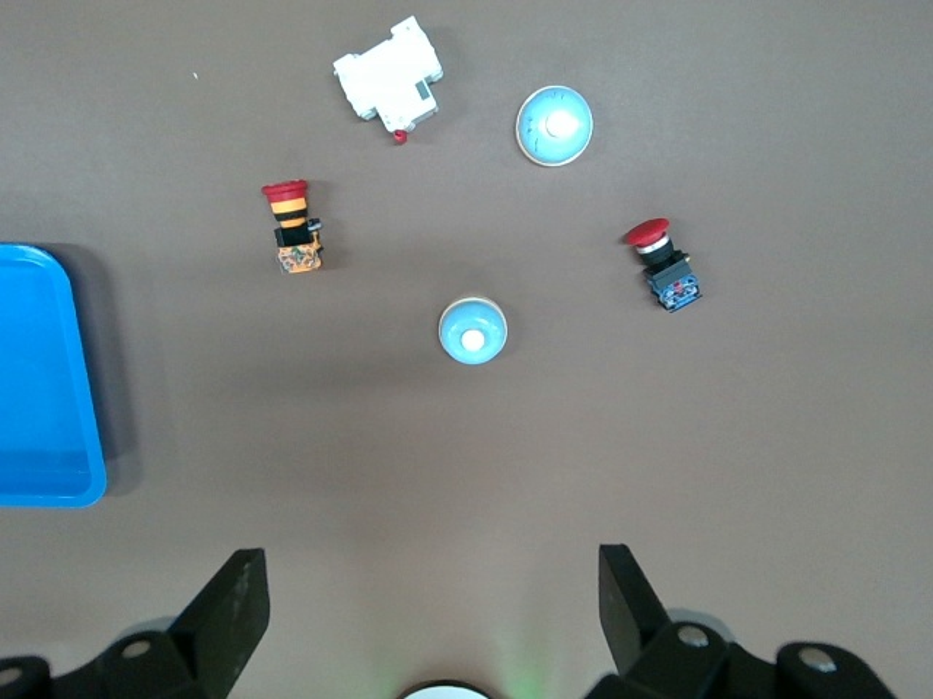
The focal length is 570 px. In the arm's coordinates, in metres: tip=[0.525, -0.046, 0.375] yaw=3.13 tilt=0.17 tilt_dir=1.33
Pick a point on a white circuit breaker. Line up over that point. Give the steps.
White circuit breaker: pixel (387, 79)
Going straight down, the gripper lands at: (469, 306)
Error right in the picture: about -0.063 m
Error up in the picture: about 0.186 m
Picture right, in the arm's axes = (cos(yaw), sin(yaw)) = (cos(3.13), sin(3.13)) = (-1.000, 0.012)
Picture up, in the arm's axes = (-sin(yaw), cos(yaw)) = (-0.012, -1.000)
Move = error right * picture right + error up * picture up = -0.063 * (-1.000, 0.012) + 0.186 * (-0.012, -1.000) = (0.061, -0.187) m
Goal = tip + move = (0.525, -0.046) + (0.061, -0.187) = (0.586, -0.233) m
Length of the move = sqrt(0.061^2 + (-0.187)^2) = 0.197 m
Already lined up (within 0.02 m)? 0.197 >= 0.02, so no
